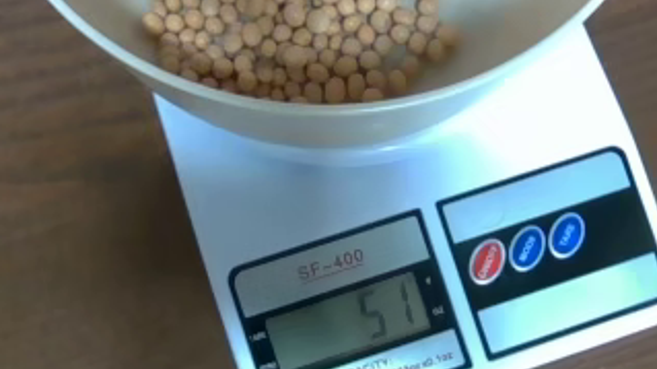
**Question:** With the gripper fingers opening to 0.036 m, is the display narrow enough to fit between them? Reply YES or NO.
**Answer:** YES.

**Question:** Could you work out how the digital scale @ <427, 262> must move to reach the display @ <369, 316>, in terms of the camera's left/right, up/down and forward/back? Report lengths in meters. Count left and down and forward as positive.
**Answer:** [0.019, 0.018, -0.002]

